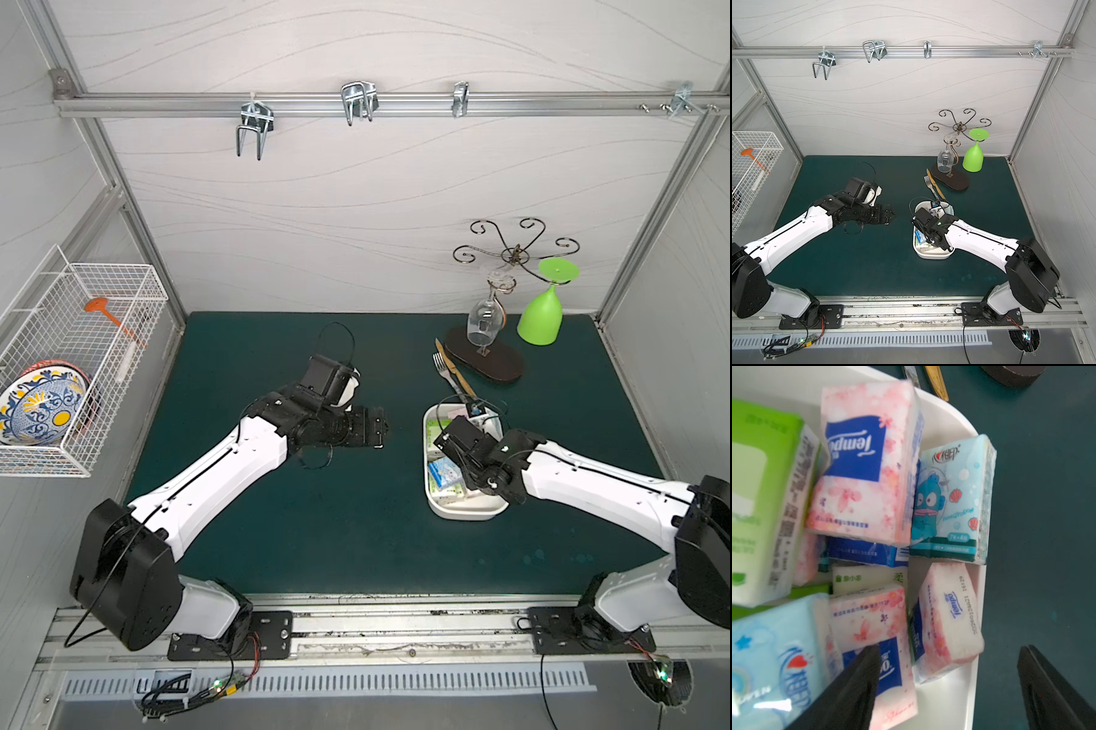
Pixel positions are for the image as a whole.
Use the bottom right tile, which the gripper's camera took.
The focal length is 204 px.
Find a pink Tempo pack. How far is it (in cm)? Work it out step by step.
Location: (865, 469)
Endpoints: (857, 539), (874, 382)
Apparent size = √((874 - 857)² + (539 - 382)²) = 158 px
Physical size ≈ 7.5 cm
Depth = focal length · physical size / apparent size = 204 · 7.5 / 158 = 9.7 cm
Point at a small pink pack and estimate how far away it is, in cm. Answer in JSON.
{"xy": [947, 618], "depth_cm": 11.9}
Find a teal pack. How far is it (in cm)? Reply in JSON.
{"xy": [951, 498], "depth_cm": 13.2}
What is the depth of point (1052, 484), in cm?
27.6
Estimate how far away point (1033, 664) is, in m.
0.08
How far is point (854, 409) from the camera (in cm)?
10.3
